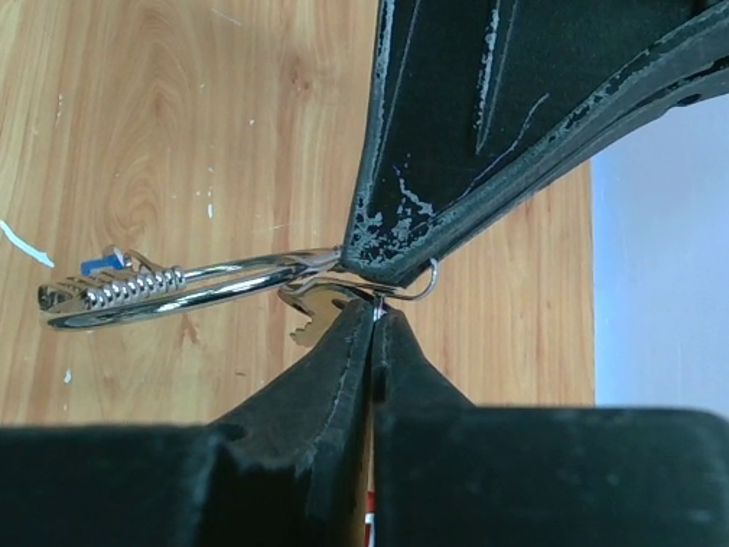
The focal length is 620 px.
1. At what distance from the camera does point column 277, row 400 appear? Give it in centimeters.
9.0 cm or so.
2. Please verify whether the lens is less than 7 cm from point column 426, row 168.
Nope.
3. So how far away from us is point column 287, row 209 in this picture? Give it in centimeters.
43.6 cm or so.
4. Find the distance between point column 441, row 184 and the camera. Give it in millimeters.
127 mm from the camera.
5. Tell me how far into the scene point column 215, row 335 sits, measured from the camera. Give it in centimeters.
Depth: 39.4 cm.
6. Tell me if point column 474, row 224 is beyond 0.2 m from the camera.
Nope.
